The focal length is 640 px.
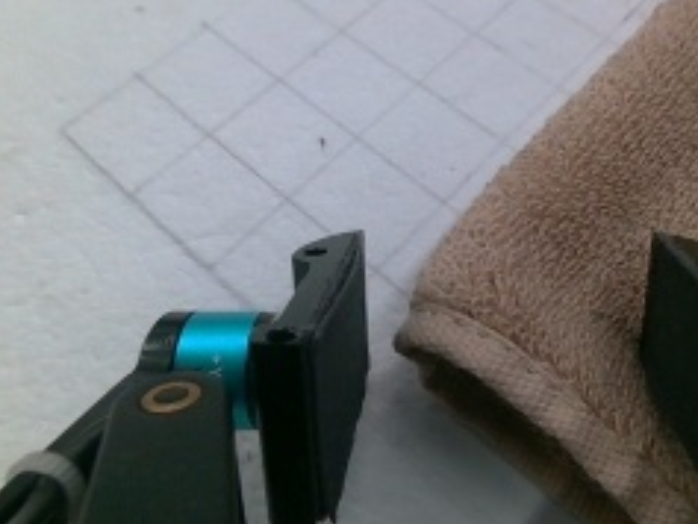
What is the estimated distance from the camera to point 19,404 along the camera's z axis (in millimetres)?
116

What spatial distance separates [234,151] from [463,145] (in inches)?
1.86

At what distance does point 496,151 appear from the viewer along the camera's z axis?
0.426 ft

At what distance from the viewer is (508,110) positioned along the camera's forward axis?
13.4cm

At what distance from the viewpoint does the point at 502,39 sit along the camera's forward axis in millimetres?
143

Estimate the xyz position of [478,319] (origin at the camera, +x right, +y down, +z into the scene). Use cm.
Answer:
(1.9, 0.8, 9.2)

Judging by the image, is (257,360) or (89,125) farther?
(89,125)

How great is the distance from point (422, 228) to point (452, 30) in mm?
53

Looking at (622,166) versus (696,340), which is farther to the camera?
(622,166)

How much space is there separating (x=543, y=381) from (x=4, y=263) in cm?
10.1

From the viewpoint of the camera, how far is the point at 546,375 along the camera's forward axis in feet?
0.28

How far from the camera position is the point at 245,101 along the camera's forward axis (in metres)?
0.14

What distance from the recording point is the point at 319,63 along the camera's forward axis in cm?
14.4

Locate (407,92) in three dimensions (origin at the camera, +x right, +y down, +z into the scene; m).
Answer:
(0.013, -0.037, 0.138)

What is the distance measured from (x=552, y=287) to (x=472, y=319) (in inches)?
0.55

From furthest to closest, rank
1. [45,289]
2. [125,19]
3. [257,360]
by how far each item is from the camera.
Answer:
[125,19] → [45,289] → [257,360]

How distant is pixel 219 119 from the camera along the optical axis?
14.0 centimetres

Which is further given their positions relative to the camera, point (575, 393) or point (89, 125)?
point (89, 125)

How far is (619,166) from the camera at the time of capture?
103mm

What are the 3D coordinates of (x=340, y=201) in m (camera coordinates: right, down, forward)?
(-0.001, -0.012, 0.128)

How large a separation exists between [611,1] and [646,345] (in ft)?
0.32

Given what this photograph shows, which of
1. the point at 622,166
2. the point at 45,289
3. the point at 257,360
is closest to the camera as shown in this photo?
the point at 257,360

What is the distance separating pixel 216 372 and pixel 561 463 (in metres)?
0.05
